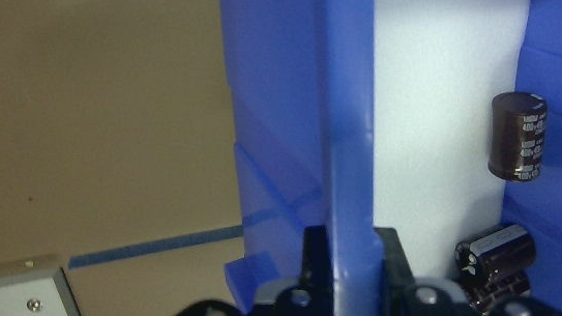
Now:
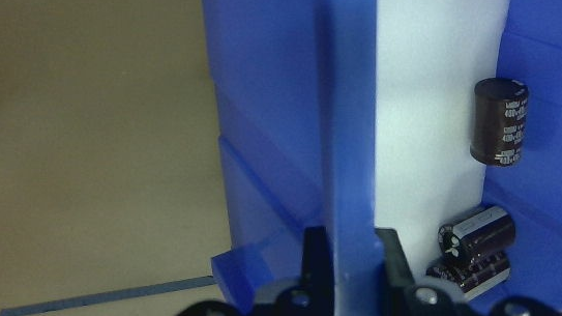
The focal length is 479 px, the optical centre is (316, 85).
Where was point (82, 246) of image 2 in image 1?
[139, 180]
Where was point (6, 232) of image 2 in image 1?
[68, 165]
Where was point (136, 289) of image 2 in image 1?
[197, 232]
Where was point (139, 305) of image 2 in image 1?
[202, 251]
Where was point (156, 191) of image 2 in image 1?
[205, 114]
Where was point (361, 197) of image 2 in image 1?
moved
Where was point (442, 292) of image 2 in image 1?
on the gripper
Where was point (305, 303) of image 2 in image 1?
on the gripper
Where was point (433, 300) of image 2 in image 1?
on the gripper
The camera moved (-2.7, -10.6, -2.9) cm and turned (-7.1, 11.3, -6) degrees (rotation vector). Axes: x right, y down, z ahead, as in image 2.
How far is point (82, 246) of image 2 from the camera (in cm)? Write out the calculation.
Same point in image 1: (139, 180)
Lens distortion: small
Without the rotation = (139, 180) rotated by (7.1, -11.3, 6) degrees = (18, 100)
Shift in y = 100 - 246 = -146 px
Pixels from centre = 100 - 85 = 15 px
Depth = (focal length × move down - pixels from centre × move ahead) / shift = (479 × (-10.6) - 15 × (-2.9)) / (-146) = (-5077.4 - (-43.5)) / (-146) = -5033.9 / (-146) = 34.5 cm
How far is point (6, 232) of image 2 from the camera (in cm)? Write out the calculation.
Same point in image 1: (68, 165)
Lens distortion: small
Without the rotation = (68, 165) rotated by (7.1, -11.3, 6) degrees = (-69, 77)
Shift in y = 77 - 232 = -155 px
Pixels from centre = 77 - 85 = -8 px
Depth = (focal length × move down - pixels from centre × move ahead) / shift = (479 × (-10.6) - (-8) × (-2.9)) / (-155) = (-5077.4 - 23.2) / (-155) = -5100.6 / (-155) = 32.9 cm
